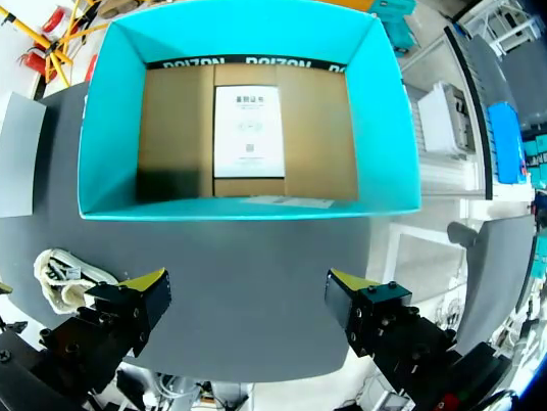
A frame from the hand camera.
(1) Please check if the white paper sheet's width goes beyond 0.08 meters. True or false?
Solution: True.
